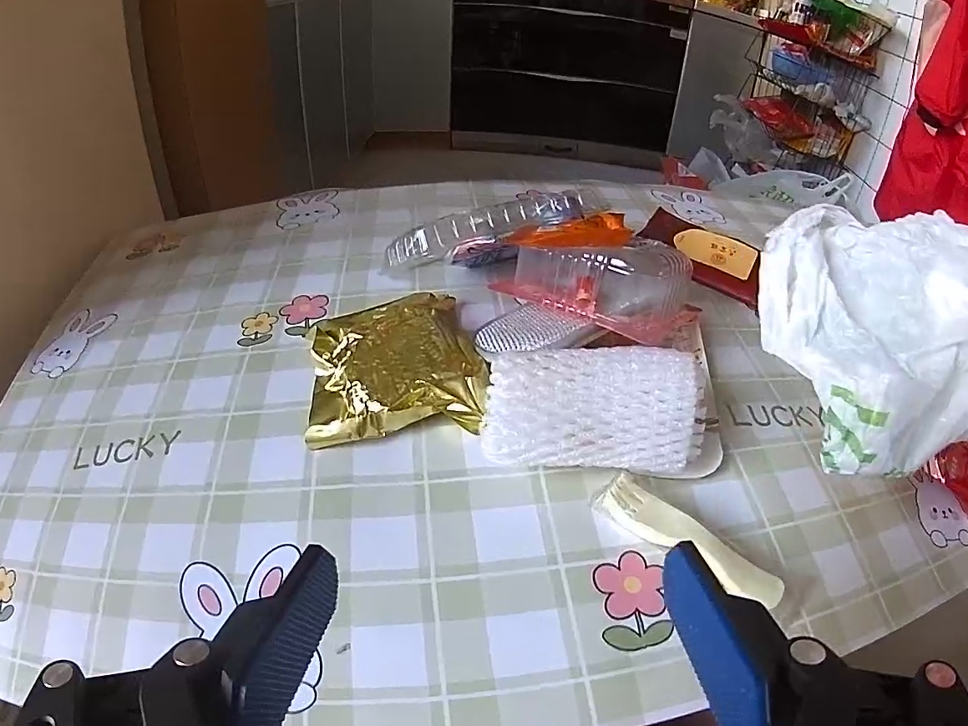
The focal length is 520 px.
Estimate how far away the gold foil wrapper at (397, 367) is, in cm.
34.4
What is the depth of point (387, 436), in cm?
30.9
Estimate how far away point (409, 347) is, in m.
0.331
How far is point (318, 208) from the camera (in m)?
0.524
